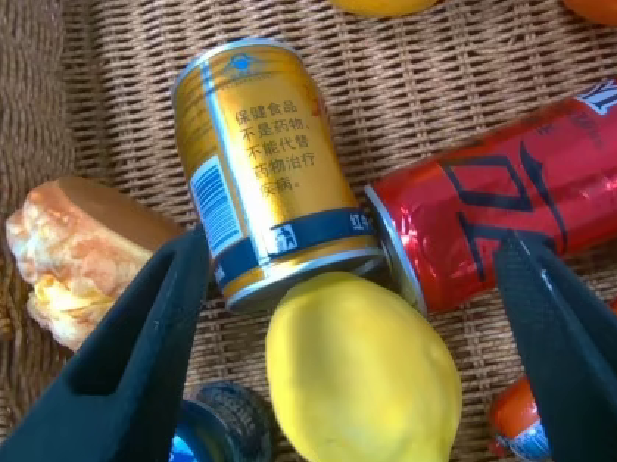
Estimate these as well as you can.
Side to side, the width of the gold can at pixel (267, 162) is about 5.7 cm.
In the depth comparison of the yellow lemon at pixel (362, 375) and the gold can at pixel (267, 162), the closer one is the yellow lemon.
